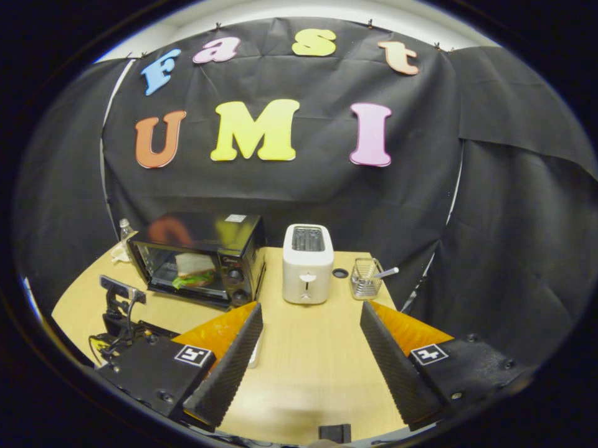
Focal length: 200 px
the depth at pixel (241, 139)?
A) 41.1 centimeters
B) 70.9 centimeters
B) 70.9 centimeters
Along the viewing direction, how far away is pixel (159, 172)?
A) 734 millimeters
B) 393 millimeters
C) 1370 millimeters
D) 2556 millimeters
A) 734 millimeters
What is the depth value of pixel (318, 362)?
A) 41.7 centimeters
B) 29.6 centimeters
B) 29.6 centimeters
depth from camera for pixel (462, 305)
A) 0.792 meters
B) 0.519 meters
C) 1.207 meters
B) 0.519 meters
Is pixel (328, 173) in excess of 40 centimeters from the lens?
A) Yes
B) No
A) Yes
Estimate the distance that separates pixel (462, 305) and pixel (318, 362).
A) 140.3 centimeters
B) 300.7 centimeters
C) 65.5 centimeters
C) 65.5 centimeters
